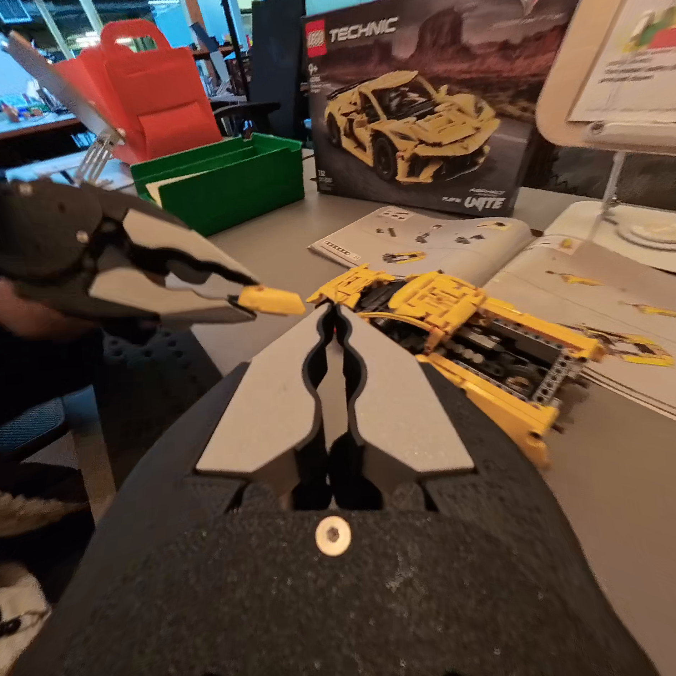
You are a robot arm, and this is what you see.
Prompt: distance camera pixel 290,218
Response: 557mm.

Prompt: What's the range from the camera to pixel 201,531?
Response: 50mm.

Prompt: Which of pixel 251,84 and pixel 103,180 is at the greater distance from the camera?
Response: Pixel 251,84.

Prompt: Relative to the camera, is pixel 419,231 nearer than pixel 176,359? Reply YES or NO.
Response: NO.

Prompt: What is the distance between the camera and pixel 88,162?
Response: 862mm.

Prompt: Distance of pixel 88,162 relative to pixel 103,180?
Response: 54mm.

